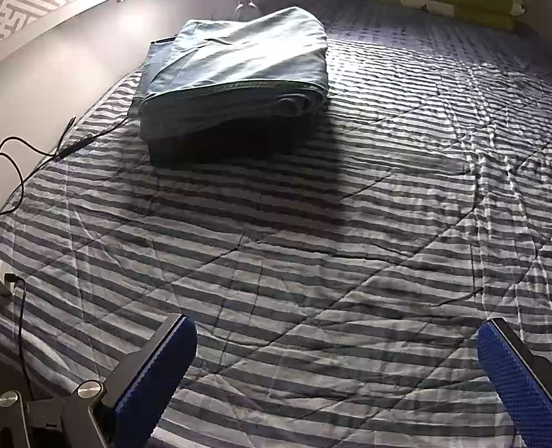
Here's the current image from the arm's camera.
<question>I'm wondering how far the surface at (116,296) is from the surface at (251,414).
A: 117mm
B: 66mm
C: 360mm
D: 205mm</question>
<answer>D</answer>
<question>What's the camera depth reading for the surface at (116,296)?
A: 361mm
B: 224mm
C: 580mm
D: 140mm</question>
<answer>A</answer>
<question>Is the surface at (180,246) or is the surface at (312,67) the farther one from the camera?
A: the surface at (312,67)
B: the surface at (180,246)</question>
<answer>A</answer>
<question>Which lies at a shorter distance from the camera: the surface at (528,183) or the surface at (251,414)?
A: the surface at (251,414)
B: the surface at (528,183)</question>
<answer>A</answer>
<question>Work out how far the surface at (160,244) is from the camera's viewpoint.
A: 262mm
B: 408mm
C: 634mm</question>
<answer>B</answer>
